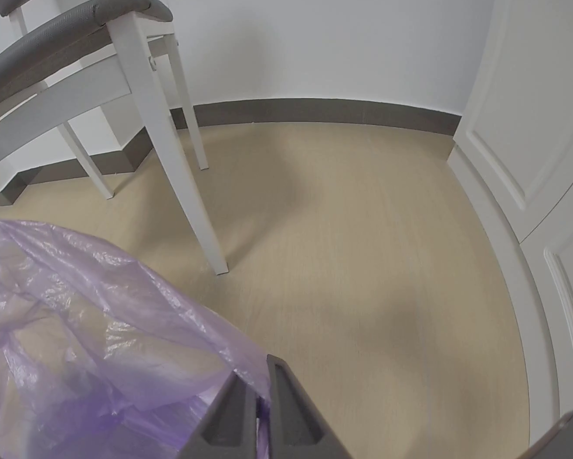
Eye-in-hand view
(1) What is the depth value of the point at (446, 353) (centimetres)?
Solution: 32.8 cm
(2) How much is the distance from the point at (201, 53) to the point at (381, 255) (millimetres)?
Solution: 817 mm
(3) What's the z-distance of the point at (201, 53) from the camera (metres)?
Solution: 0.617 m
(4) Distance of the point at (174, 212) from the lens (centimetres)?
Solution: 54.0 cm
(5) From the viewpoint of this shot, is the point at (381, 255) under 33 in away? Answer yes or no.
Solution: yes
